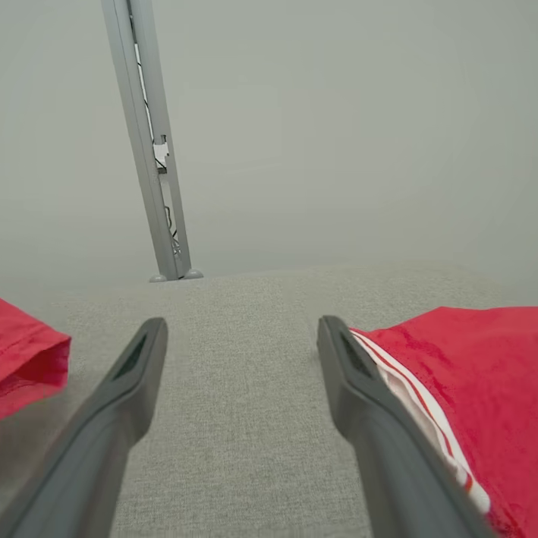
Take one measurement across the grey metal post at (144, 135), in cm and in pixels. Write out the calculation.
Real span ≈ 7.6 cm
Opposite edges: (129, 138), (171, 131)
Span in pixels = √((171 - 129)² + (138 - 131)²) = 43 px
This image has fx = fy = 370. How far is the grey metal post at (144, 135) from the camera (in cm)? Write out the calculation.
Depth = focal length × real span / span in pixels = 370 × 7.6 / 43 = 65.4 cm
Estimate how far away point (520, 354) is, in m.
0.25
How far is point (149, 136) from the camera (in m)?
0.67
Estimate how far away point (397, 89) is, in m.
0.66
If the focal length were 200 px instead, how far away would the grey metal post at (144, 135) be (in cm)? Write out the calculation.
Depth = focal length × real span / span in pixels = 200 × 7.6 / 43 = 35.3 cm
